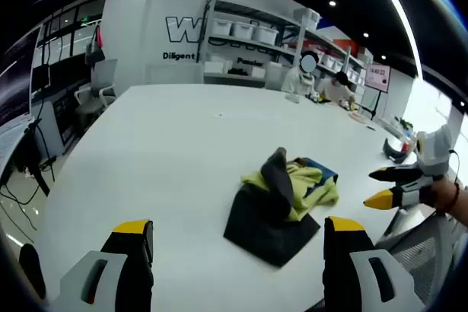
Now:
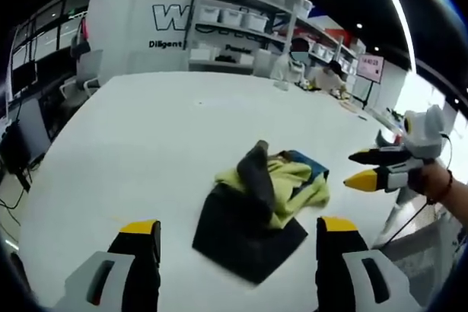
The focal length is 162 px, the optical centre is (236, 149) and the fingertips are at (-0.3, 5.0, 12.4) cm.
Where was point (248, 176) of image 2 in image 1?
[271, 177]
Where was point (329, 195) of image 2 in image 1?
[337, 196]
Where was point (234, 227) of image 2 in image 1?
[260, 219]
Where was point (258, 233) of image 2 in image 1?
[279, 224]
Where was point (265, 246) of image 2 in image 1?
[286, 235]
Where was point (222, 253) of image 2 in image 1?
[250, 240]
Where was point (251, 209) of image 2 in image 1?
[274, 204]
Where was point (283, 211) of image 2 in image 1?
[300, 207]
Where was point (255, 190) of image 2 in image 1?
[277, 188]
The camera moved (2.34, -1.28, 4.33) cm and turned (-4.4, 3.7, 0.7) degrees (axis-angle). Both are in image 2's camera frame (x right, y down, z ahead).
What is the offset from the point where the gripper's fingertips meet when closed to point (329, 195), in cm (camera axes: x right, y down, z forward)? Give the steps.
In image 1: (337, 196)
Lens distortion: too large to triangulate
Estimated depth ≈ 25.5 cm
Right of the camera ≈ 17.2 cm
Down from the camera ≈ 8.7 cm
From the fingertips = (right, down, depth) - fingertips = (17.2, 8.7, 25.5) - (-0.3, 5.0, 12.4) = (17.5, 3.7, 13.1) cm
Between the fingers? no
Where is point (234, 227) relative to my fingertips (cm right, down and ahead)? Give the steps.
In image 1: (260, 219)
Lens distortion: small
Corrected for the turn = (260, 219) rotated by (4.4, -3.7, -0.7) degrees = (250, 204)
Disparity in y = 204 - 227 = -23 px
Pixels from centre = 204 - 149 = 55 px
Depth = (focal length * move down - pixels from centre * move ahead) / disparity = (162 * (-1.28) - 55 * 4.33) / (-23) = (-207.36 - 238.15) / (-23) = -445.51 / (-23) = 19.4 cm
Right of the camera ≈ -0.2 cm
Down from the camera ≈ 10.4 cm
From the fingertips = (right, down, depth) - fingertips = (-0.2, 10.4, 19.4) - (-0.3, 5.0, 12.4) = (0.1, 5.4, 7.0) cm
Between the fingers? no
